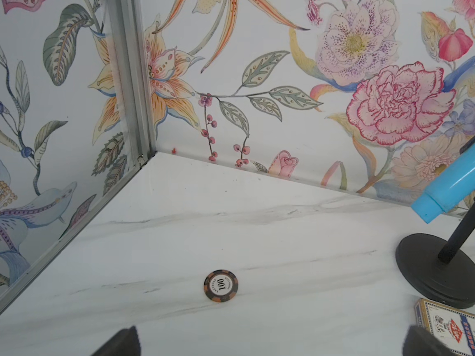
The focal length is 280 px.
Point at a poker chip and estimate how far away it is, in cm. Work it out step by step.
Location: (220, 287)
Edges: (203, 286), (237, 286)
Apparent size = 237 - 203 = 34 px
True size: about 3.9 cm
Distance = focal length * true size / apparent size = 280 * 3.9 / 34 = 32.1 cm
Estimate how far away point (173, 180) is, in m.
0.471
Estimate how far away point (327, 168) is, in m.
0.533
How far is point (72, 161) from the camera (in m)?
0.413
